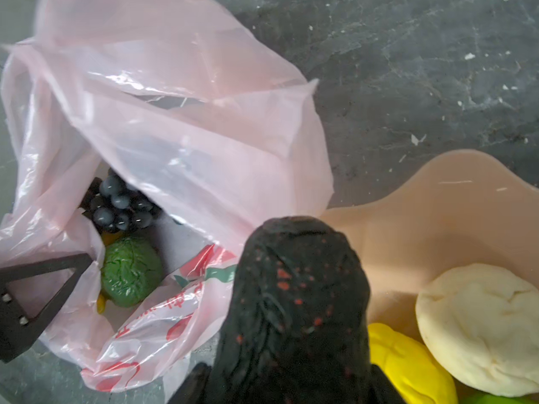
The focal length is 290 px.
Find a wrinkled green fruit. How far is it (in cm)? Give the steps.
Location: (132, 275)
Opposite edges: (113, 243), (144, 298)
Apparent span = √((144 - 113)² + (298 - 243)²) = 63 px
Real span ≈ 6.2 cm
Distance = focal length × real span / apparent span = 290 × 6.2 / 63 = 28.5 cm
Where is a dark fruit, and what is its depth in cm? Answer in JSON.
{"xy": [104, 215], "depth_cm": 28.4}
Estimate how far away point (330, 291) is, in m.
0.074
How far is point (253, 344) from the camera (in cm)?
6.9
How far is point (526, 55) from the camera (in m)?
0.219
